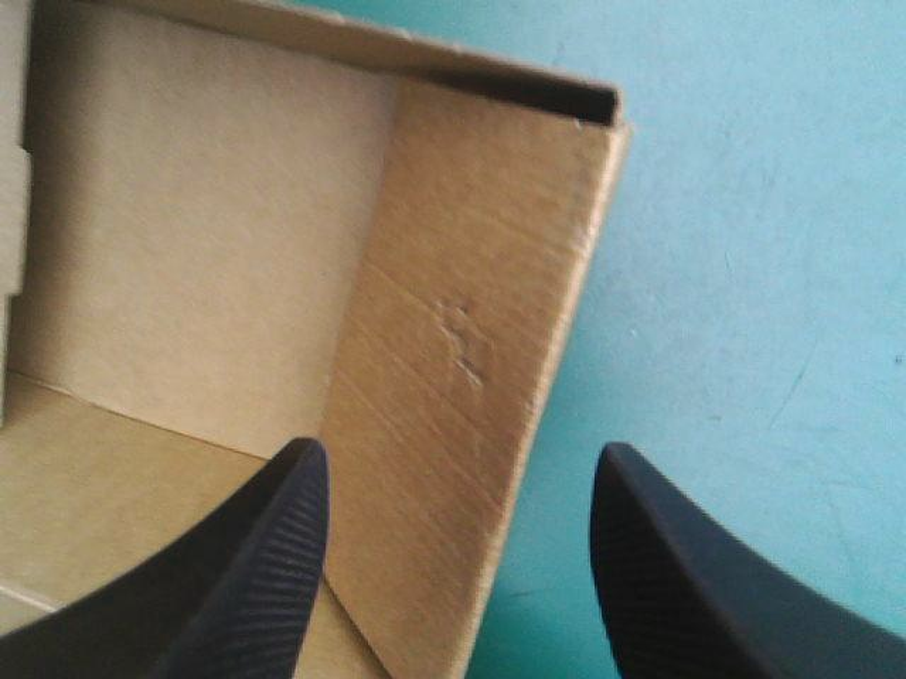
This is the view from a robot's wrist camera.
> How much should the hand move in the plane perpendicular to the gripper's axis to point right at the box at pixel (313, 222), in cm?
6.1 cm to the left / 0.1 cm up
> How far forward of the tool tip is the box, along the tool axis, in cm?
19.0 cm
